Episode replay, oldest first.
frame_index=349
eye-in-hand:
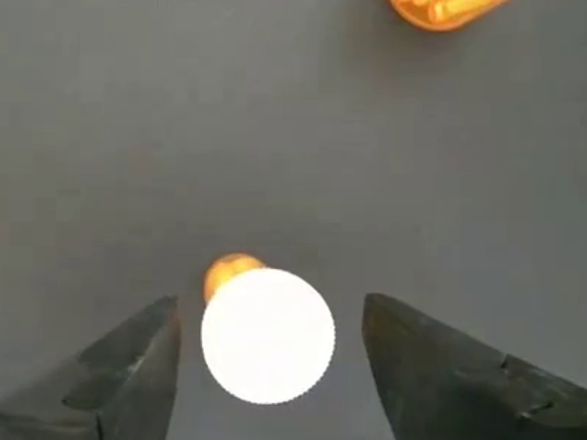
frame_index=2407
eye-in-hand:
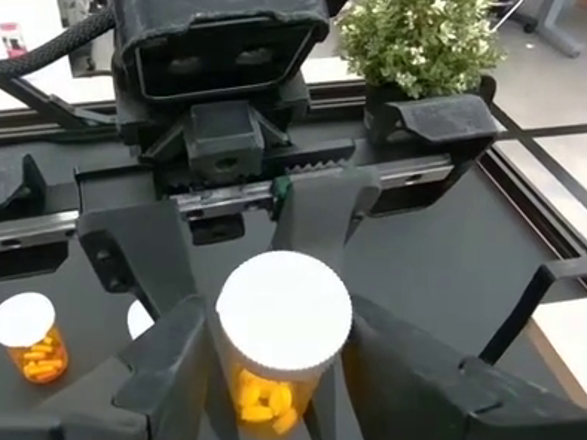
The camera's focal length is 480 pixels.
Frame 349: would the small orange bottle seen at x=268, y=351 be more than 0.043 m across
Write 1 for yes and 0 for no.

0

